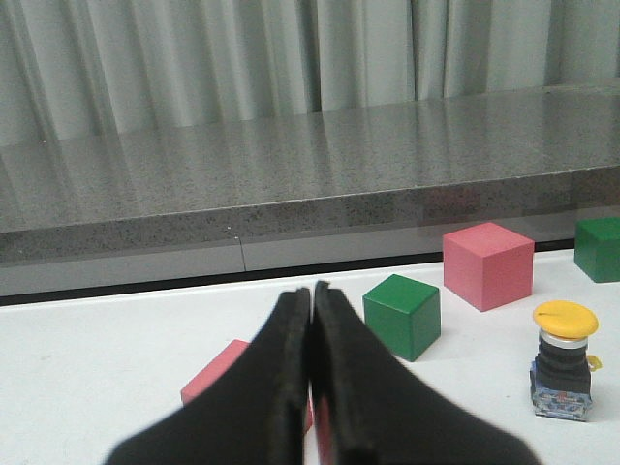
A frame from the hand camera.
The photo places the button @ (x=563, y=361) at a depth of 0.320 m.
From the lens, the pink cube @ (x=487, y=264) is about 0.439 m away.
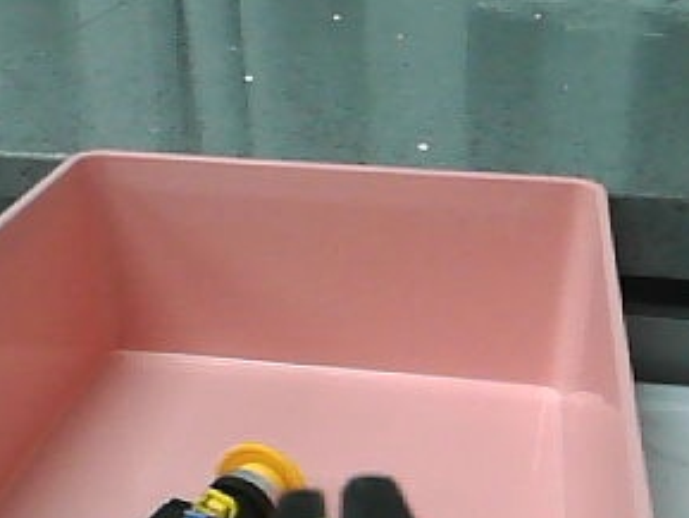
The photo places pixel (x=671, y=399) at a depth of 0.538 m.
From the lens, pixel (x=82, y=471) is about 0.469 m away.
